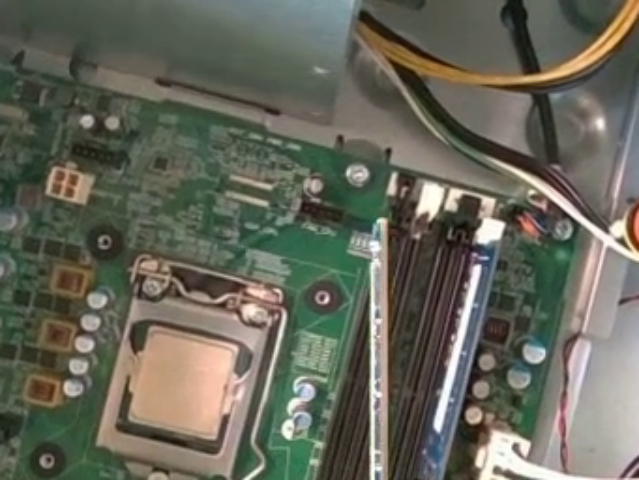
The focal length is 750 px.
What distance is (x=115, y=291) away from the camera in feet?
0.818

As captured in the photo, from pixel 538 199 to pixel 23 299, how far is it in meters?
0.177

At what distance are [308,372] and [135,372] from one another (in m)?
0.057

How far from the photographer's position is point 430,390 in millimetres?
245

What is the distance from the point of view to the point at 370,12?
26.5 cm

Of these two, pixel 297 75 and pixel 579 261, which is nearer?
pixel 297 75

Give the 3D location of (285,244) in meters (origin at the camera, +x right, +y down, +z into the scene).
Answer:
(-0.011, 0.002, 0.252)

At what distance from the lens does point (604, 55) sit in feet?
0.674

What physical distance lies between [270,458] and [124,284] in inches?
3.00

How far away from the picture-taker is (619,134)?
0.267m

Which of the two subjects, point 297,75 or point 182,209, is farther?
point 182,209

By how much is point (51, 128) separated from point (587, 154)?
188 mm

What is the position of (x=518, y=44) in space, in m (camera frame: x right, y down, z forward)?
(0.072, -0.071, 0.266)

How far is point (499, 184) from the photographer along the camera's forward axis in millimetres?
259

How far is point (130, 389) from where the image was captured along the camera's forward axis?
24.4cm

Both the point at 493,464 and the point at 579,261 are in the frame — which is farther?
the point at 579,261

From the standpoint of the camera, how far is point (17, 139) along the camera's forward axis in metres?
0.250

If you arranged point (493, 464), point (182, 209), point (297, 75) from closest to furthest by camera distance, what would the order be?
point (297, 75) → point (493, 464) → point (182, 209)

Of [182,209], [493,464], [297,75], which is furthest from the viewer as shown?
[182,209]

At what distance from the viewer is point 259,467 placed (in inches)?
9.69

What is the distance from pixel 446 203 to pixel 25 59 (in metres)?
0.153

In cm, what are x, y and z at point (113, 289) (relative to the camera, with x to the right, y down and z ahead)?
(-6.9, 1.7, 24.9)

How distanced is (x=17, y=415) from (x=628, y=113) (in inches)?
9.33
